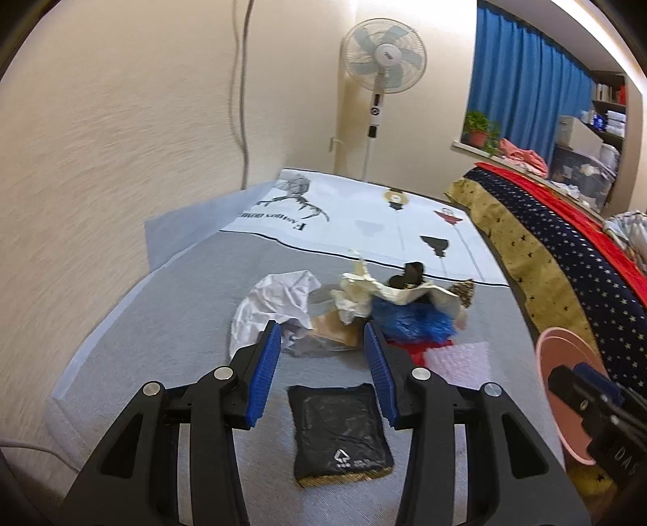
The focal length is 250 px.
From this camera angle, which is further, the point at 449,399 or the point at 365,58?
the point at 365,58

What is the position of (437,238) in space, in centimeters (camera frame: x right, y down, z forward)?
(21.3, -4.8, 42.9)

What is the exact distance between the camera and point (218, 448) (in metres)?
0.043

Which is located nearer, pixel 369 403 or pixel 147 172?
pixel 369 403

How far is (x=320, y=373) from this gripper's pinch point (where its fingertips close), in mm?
88

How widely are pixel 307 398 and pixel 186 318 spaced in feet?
0.455

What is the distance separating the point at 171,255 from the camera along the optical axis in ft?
0.894

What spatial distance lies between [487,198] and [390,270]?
0.746 metres

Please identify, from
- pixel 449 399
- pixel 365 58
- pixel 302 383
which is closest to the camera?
pixel 449 399

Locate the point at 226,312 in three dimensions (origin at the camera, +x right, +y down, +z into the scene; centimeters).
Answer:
(-9.8, 4.9, 23.6)

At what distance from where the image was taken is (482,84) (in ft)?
4.654

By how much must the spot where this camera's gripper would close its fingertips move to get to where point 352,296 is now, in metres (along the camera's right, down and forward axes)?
(0.026, -0.006, 0.089)

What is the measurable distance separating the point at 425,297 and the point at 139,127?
0.301 meters

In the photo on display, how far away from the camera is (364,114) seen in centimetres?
132.8

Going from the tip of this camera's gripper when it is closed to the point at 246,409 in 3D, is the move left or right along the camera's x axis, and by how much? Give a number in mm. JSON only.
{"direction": "left", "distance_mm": 22}

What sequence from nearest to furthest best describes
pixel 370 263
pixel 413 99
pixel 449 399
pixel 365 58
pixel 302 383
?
pixel 449 399
pixel 302 383
pixel 370 263
pixel 365 58
pixel 413 99

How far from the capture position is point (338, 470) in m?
0.124

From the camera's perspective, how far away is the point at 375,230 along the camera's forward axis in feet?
1.416

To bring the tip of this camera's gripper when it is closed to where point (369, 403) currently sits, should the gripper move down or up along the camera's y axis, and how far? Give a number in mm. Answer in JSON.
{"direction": "down", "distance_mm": 75}

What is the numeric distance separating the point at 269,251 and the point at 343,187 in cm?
31.1

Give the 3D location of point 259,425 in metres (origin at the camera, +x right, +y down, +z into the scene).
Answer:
(-0.047, 0.118, 0.151)

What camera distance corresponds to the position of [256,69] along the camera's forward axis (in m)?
0.324

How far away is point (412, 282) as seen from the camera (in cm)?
26.5

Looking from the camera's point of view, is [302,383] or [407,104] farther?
[407,104]

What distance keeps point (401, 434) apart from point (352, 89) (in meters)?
1.639

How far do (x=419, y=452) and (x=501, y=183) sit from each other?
986mm

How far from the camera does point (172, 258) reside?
0.893 ft
